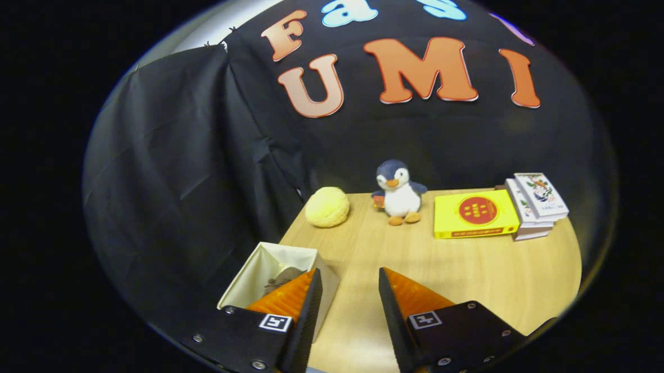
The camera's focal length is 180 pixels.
distance from the wooden counter near <460, 267> to pixel <491, 184> - 494 mm
distance from camera to the wooden counter near <460, 267> - 338 mm
pixel <402, 310> camera depth - 74 mm
distance camera to pixel <407, 303> - 80 mm
range to pixel <249, 196> - 1046 mm
distance camera to pixel <335, 324> - 316 mm
range to pixel <480, 110> - 439 mm
